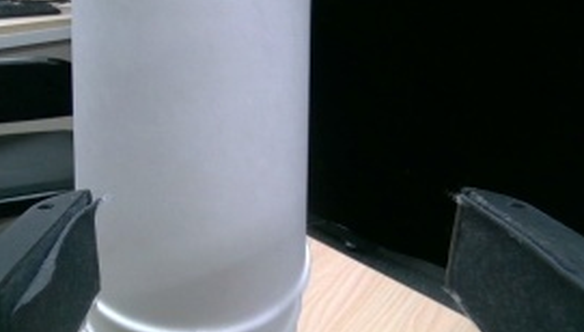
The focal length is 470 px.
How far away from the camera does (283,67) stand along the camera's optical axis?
0.13m

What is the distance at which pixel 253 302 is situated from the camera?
0.14 metres

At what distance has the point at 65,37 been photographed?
1.44 m

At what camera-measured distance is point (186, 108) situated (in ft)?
0.38

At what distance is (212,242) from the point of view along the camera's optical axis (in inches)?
5.11

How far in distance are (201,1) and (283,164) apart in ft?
0.17

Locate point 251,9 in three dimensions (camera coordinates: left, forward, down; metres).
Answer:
(0.010, 0.113, -0.037)

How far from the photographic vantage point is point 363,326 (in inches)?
20.79

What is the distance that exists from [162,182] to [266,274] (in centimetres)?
4.5

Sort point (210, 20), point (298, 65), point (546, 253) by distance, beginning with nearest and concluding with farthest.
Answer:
point (546, 253)
point (210, 20)
point (298, 65)

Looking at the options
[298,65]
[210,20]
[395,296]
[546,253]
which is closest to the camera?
[546,253]

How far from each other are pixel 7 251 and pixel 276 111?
7.8 cm

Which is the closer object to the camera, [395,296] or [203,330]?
[203,330]

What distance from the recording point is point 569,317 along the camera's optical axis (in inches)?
2.89

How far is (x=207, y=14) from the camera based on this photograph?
0.11 meters

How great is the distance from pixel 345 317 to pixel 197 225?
448 millimetres

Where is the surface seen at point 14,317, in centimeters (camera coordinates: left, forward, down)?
(3.9, 6.1, 2.2)

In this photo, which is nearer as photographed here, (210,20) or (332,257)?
(210,20)

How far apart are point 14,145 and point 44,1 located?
636 mm

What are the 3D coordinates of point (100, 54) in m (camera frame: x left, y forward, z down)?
(0.049, 0.115, -0.028)

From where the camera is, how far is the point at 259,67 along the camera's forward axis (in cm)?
12.0

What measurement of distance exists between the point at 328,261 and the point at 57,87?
747 millimetres

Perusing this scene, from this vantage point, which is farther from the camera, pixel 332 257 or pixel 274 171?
pixel 332 257
